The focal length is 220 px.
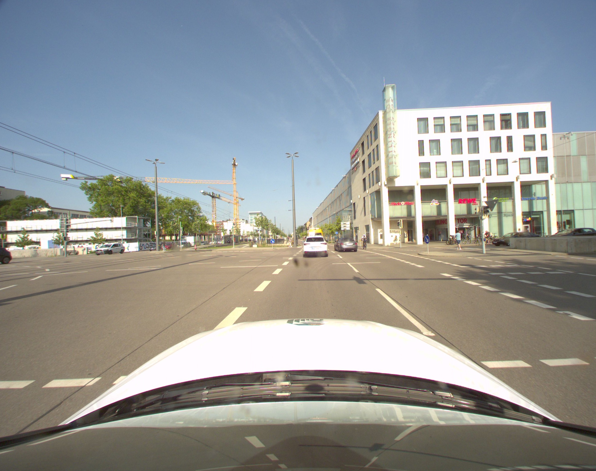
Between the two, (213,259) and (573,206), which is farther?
(573,206)

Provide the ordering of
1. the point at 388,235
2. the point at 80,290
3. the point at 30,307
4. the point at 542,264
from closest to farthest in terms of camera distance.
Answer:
the point at 30,307, the point at 80,290, the point at 542,264, the point at 388,235

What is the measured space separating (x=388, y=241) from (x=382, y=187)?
8429mm

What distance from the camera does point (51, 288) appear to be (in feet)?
22.7

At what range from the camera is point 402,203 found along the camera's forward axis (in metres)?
34.9

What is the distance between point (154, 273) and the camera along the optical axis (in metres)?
9.80

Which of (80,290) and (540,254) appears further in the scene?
(540,254)

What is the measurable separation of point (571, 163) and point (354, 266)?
52137mm

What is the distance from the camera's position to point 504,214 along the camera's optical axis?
37.7m

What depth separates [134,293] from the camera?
611 cm

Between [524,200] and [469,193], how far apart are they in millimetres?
9341

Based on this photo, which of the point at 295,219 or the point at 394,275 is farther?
the point at 295,219

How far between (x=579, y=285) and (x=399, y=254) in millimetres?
10239

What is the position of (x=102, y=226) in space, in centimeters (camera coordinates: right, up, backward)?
(-4966, 195, -5554)

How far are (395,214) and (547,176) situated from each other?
2284 centimetres

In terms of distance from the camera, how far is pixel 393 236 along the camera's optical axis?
4080cm

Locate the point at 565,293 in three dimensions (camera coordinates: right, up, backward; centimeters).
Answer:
(657, -147, -557)

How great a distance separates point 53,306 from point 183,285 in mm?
2838

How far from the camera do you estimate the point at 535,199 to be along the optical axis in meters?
37.6

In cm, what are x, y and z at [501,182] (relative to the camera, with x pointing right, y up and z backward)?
(3118, 805, -3488)

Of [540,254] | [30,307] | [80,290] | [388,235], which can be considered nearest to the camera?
[30,307]

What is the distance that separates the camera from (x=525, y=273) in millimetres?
8203

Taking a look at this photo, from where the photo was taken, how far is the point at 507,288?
6.20 meters
